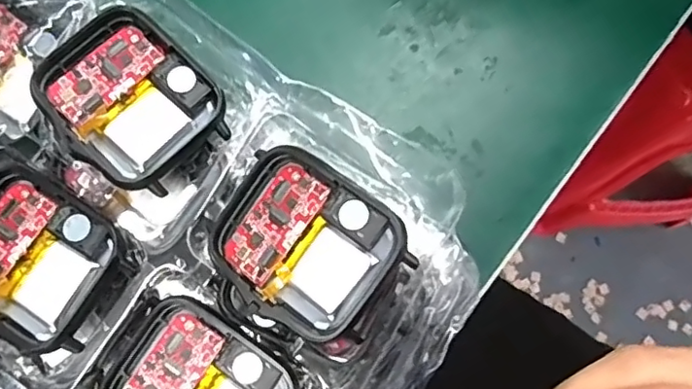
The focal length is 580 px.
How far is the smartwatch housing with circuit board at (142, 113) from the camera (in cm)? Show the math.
Opposite edges: (46, 56), (165, 193)
True size ≈ 4.7 cm
Size in pixels = √((165 - 46)² + (193 - 56)²) = 181 px
Distance from the camera = focal length × true size / size in pixels = 580 × 4.7 / 181 = 15.1 cm
